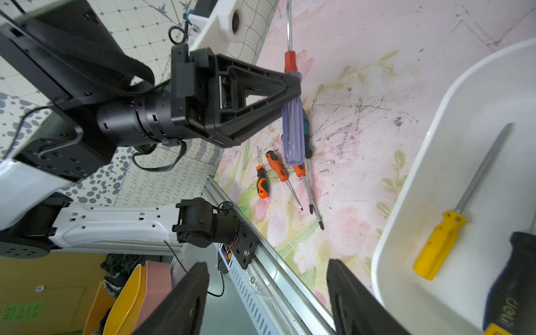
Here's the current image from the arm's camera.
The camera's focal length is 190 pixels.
| gripper lateral delta to the yellow-handled screwdriver at (440,243) (centimeters; use signs: + is right) | +17 |
| the white storage box at (434,173) L-R distance from jaws (centimeters; use signs: + is right) | +17 |
| jaw tips to the white storage box at (434,173) forward along the gripper's pointing direction (centimeters) | 11 |
| the yellow-handled screwdriver at (440,243) offset from the jaw tips along pointing direction (centimeters) | 7 |
